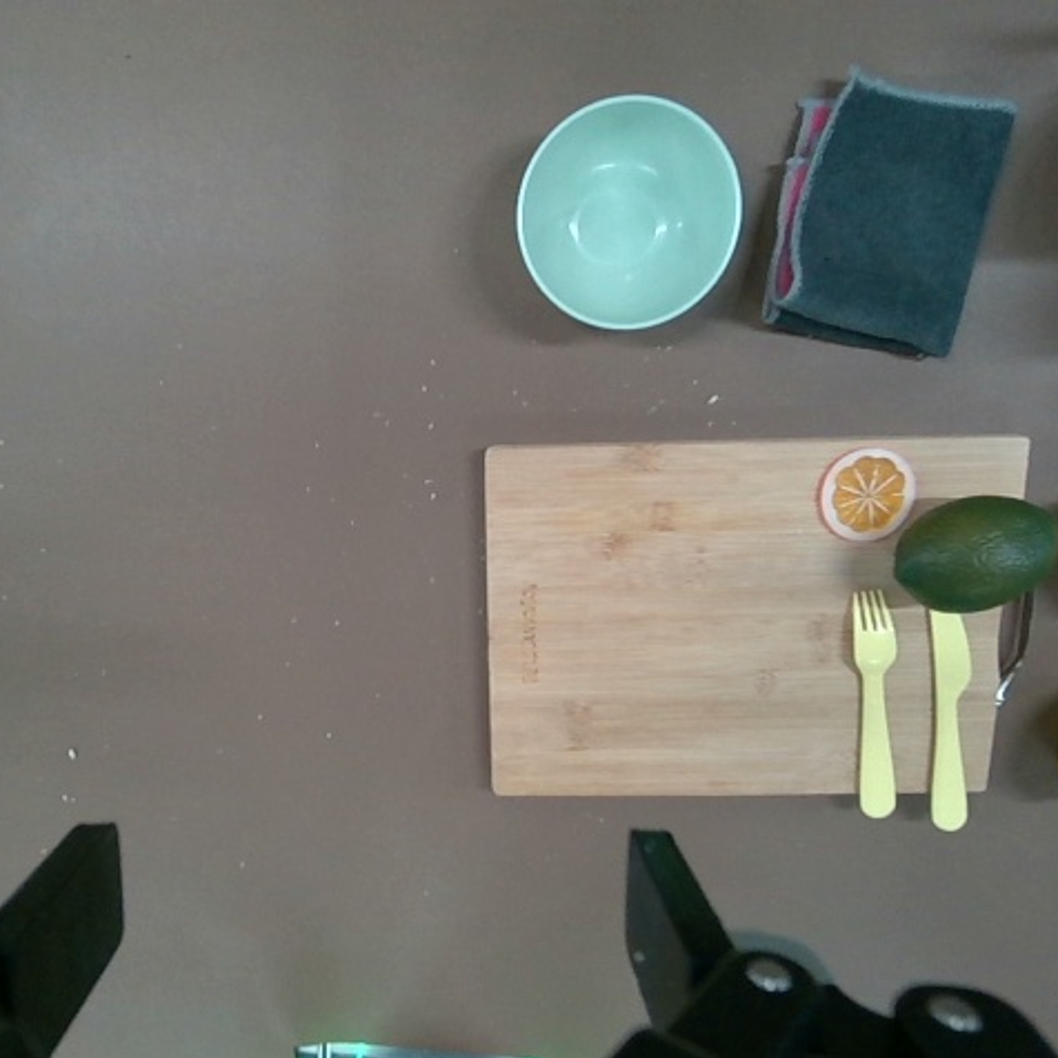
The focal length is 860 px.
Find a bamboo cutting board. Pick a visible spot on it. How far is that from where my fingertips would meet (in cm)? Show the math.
Where the fingertips would meet: pixel (382, 850), depth: about 16.4 cm
Bamboo cutting board: pixel (745, 616), depth: about 54.6 cm
Ahead = object depth - fingertip depth = 54.6 - 16.4 = 38.2 cm
Right of the fingertips: about 20.6 cm
Down from the fingertips: about -0.9 cm
Distance = sqrt(ahead^2 + right^2 + down^2) = sqrt(38.2^2 + 20.6^2 + (-0.9)^2) = 43.4 cm
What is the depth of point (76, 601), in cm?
58.7
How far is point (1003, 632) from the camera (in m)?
0.547
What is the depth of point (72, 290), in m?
0.540
